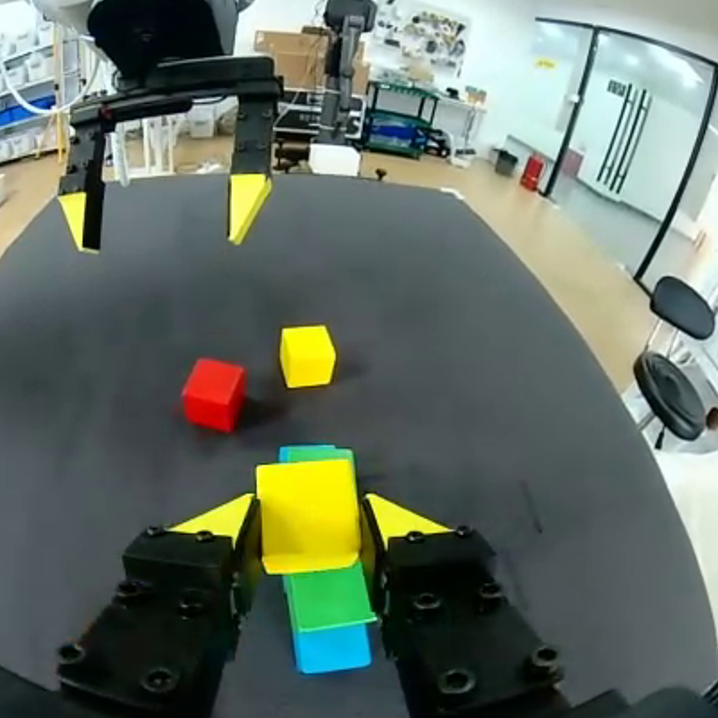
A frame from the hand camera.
From where this photo was taken, how far away is the red cube at pixel (214,392)? approx. 0.213 m
open gripper how much for the yellow cube at pixel (306,347)? approx. 0.036 m
What's the straight distance from the green cube at pixel (325,600) over to the yellow cube at pixel (306,347)? approx. 0.162 m
For this photo, is the yellow cube at pixel (306,347) or the green cube at pixel (325,600) closer to the camera? the green cube
